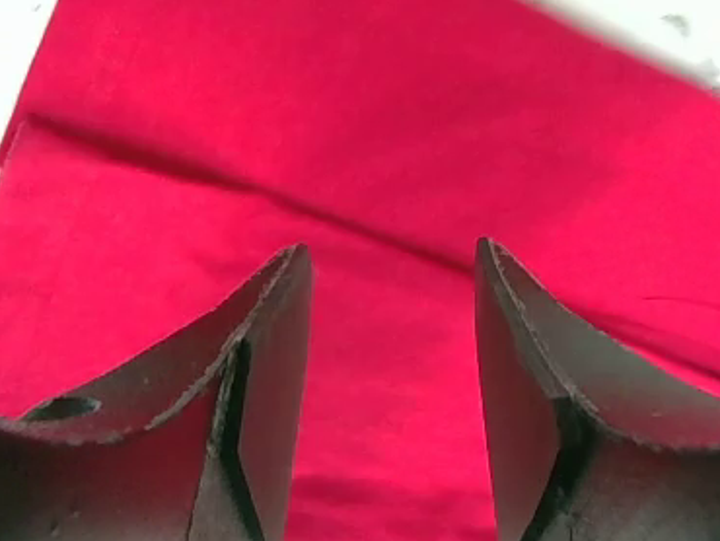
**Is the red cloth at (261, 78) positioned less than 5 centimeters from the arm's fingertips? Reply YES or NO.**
NO

